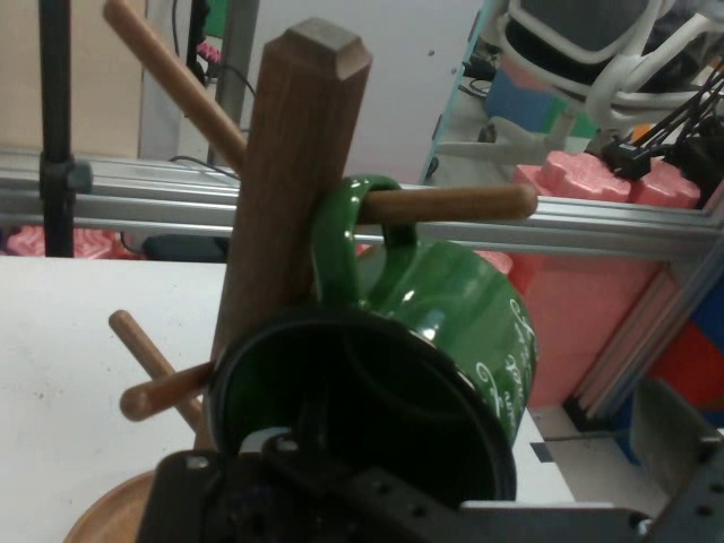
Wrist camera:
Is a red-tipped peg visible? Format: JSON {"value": false}
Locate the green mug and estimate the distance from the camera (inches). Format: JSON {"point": [453, 317], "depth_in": 7.4}
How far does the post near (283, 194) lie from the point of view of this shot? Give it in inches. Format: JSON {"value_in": 7.7}
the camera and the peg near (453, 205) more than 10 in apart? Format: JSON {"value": false}
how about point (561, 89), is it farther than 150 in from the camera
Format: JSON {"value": false}
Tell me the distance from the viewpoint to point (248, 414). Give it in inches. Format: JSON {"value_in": 8.5}
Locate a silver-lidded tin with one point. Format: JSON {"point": null}
